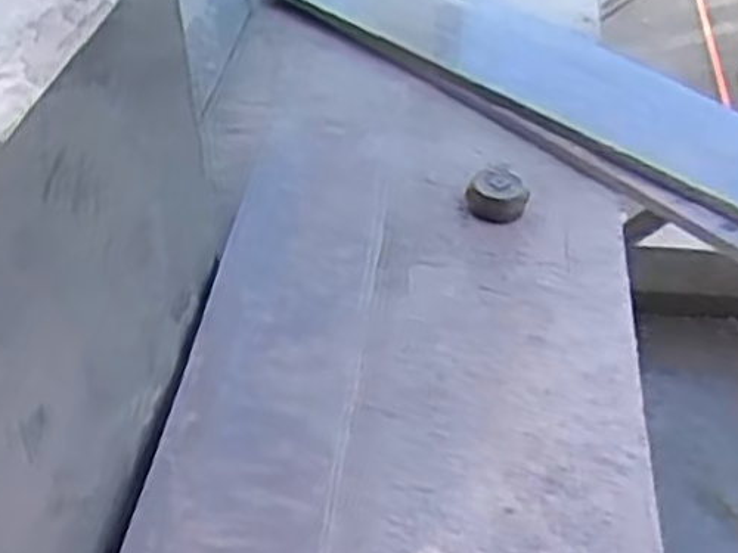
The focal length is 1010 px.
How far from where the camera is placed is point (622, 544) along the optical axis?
0.86m

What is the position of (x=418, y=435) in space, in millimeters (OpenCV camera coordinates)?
(48, 153, 973)

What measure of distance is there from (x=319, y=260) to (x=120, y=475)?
351mm

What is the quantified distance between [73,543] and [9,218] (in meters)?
0.26

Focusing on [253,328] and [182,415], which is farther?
[253,328]

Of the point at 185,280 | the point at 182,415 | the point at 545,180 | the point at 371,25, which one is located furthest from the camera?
the point at 371,25

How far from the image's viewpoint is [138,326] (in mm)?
846

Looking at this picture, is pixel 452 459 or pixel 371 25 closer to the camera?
pixel 452 459

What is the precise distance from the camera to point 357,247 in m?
1.08

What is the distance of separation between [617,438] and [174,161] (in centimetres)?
48.5

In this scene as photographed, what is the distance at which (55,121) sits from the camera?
25.99 inches

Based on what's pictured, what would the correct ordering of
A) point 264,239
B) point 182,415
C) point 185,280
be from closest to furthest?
point 182,415, point 185,280, point 264,239

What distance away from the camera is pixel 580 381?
3.355 ft

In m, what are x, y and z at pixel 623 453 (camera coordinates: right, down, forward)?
(0.239, 0.166, 0.941)

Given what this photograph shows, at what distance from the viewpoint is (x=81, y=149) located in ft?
2.35

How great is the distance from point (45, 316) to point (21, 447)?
0.273ft

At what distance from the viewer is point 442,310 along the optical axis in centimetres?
110.6

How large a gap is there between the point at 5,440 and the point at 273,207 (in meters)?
0.58

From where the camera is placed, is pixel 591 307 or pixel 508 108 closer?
pixel 591 307

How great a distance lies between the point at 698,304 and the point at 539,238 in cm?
120.2

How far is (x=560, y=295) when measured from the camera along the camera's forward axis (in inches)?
44.82

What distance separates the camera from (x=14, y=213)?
1.993 ft

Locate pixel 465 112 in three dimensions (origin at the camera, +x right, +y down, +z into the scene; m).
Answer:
(0.142, -0.241, 1.480)
